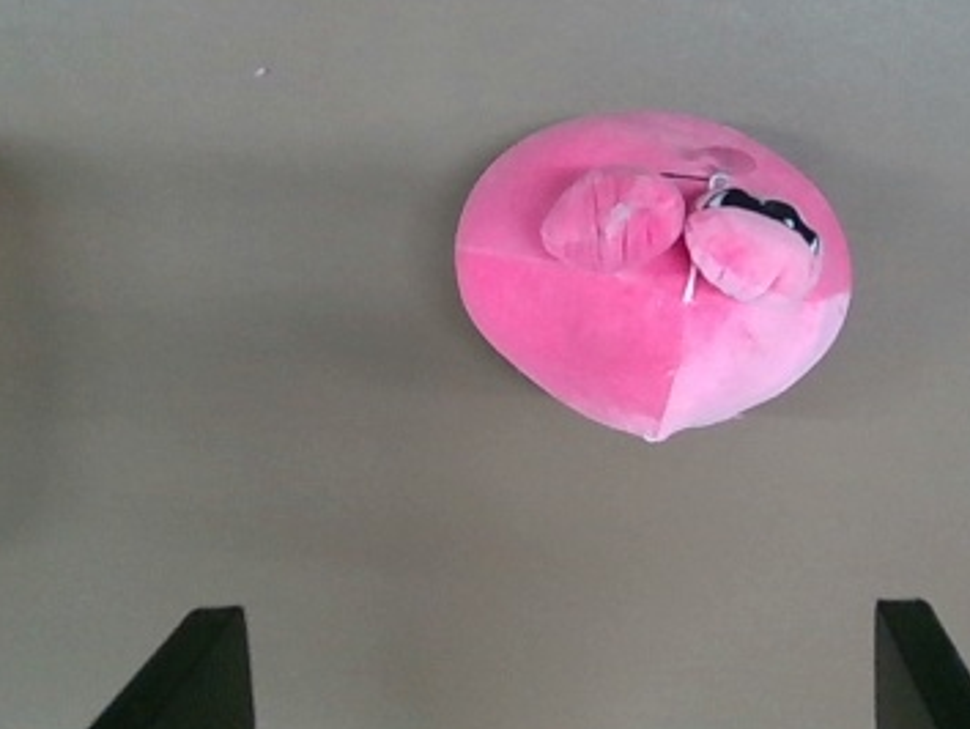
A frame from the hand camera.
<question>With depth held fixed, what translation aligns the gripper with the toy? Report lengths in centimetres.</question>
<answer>right by 2.2 / up by 0.9</answer>
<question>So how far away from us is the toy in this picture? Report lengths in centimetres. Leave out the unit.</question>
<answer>42.5</answer>
